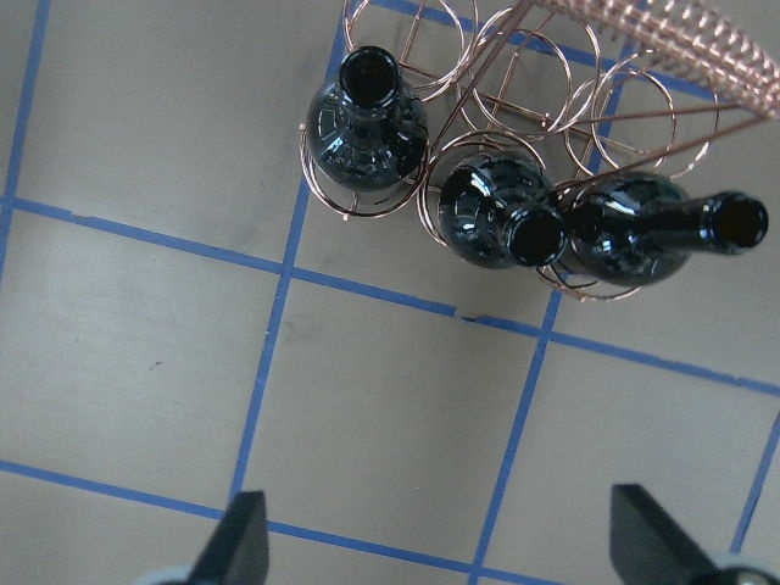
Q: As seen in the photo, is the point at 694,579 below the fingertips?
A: Yes.
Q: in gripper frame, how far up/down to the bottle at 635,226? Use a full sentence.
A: The TCP, moving up or down in gripper coordinates to center on the bottle at 635,226, needs to go 7.7 cm up.
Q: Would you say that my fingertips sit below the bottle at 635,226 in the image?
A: Yes.
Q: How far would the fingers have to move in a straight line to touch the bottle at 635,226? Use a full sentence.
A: The bottle at 635,226 sits 20.2 cm from the gripper's fingertips.
